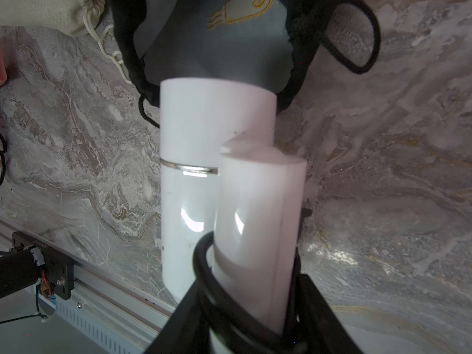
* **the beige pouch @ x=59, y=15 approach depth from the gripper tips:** 0.216 m
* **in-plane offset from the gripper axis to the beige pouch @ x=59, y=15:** left 0.222 m and up 0.138 m
